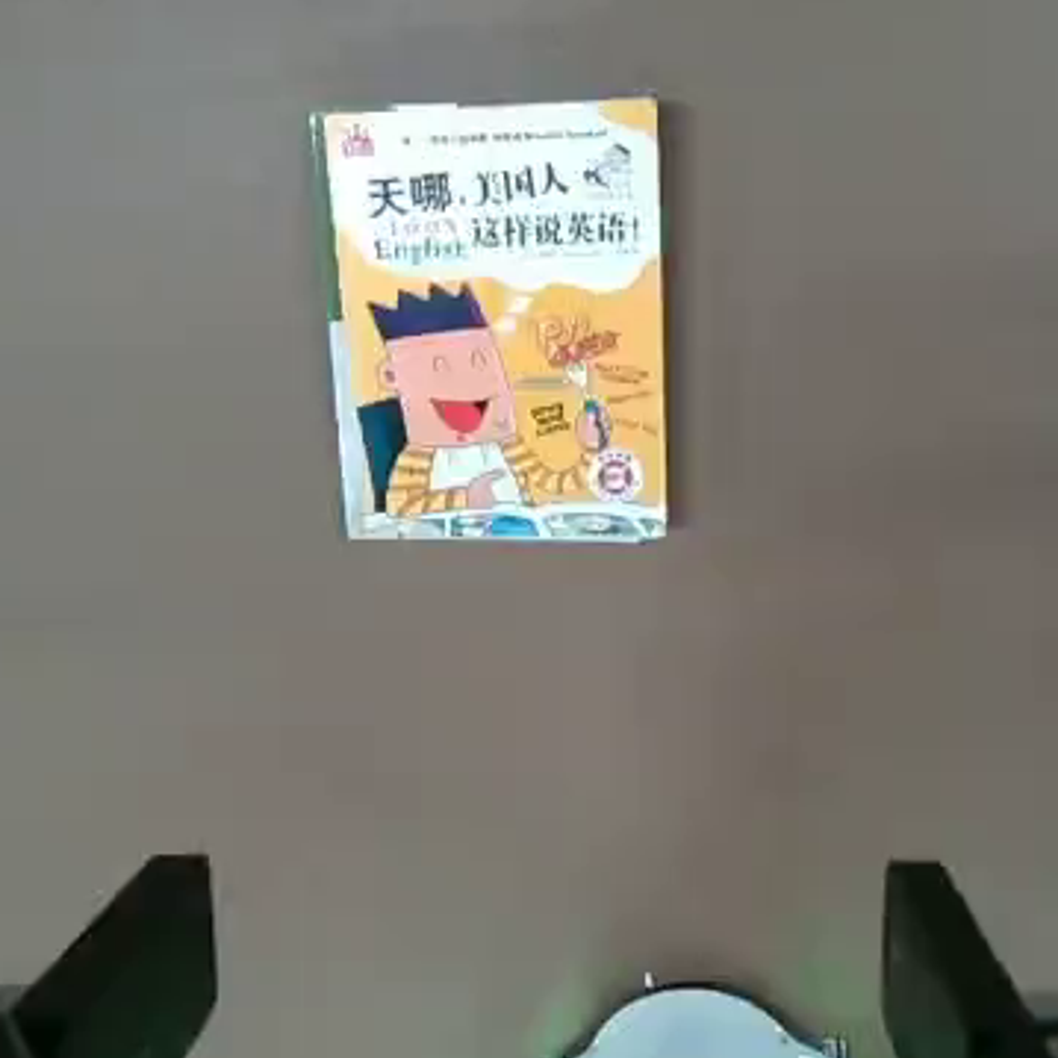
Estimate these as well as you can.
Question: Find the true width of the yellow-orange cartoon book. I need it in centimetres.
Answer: 18.3cm.

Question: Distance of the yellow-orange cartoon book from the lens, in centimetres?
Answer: 61.9cm.

